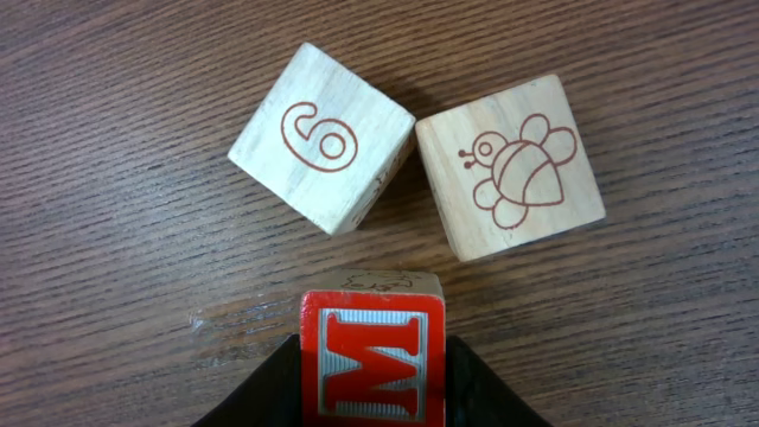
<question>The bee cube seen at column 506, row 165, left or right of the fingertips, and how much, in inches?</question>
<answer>right: 1.0 inches</answer>
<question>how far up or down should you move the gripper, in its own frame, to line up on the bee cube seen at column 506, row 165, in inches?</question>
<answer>up: 1.9 inches</answer>
